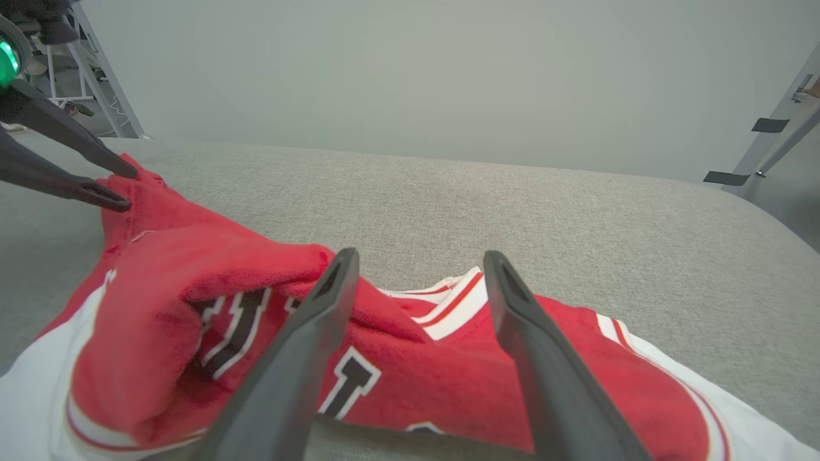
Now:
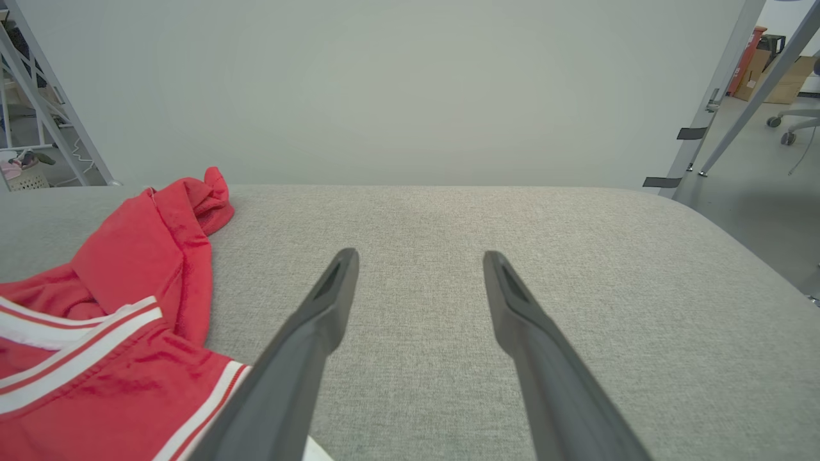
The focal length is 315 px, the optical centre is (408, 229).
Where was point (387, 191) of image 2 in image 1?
[420, 164]
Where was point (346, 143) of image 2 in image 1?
[378, 110]
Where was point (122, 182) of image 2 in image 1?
[152, 136]
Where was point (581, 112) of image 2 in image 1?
[646, 90]
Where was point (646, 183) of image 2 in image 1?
[707, 178]
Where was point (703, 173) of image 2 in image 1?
[762, 172]
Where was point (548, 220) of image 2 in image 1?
[604, 211]
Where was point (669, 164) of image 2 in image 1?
[738, 158]
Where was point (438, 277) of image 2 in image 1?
[474, 266]
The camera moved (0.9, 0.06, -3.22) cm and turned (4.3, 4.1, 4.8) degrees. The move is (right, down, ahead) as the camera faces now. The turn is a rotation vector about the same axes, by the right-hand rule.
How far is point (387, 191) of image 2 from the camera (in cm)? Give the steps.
Match in image 1: (420, 164)
Lens distortion: small
Corrected for the turn = (420, 164) rotated by (-4.3, -4.1, -4.8) degrees = (393, 188)
Shift in x = 393 - 387 = 6 px, too small to triangulate
Estimated depth: about 40.2 cm
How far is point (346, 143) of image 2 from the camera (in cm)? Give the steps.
Match in image 1: (378, 110)
Lens distortion: small
Corrected for the turn = (378, 110) rotated by (-4.3, -4.1, -4.8) degrees = (347, 139)
Shift in y = 139 - 143 = -4 px, too small to triangulate
Estimated depth: about 59.0 cm
